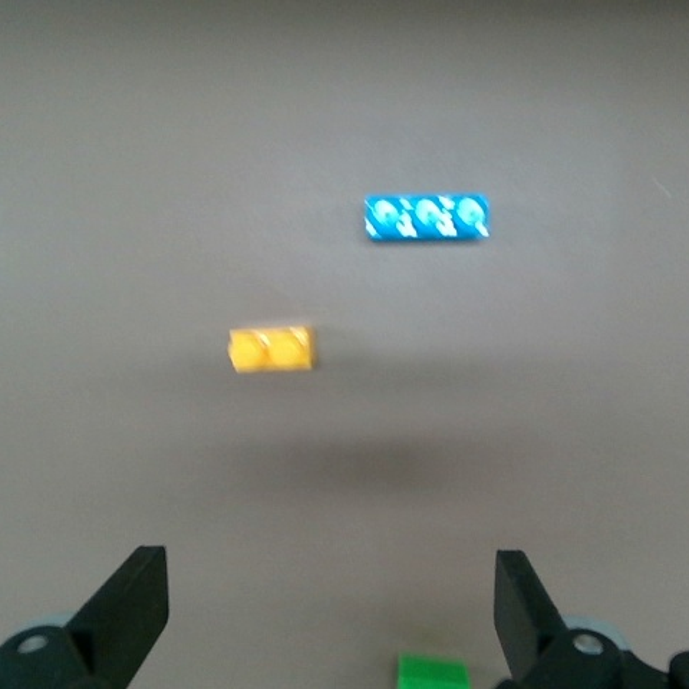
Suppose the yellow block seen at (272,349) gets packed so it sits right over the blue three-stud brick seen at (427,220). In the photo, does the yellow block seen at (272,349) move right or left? right
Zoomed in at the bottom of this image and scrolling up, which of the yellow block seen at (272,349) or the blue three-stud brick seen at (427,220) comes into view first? the yellow block
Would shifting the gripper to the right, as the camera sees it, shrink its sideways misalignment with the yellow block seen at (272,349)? no
